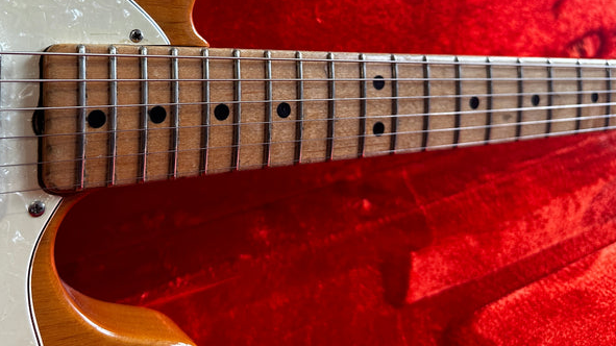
> Depth reading at the fret wire at (81, 117)?
32 centimeters or so.
> How long is the fret wire at (81, 117) please?
Approximately 6 centimeters.
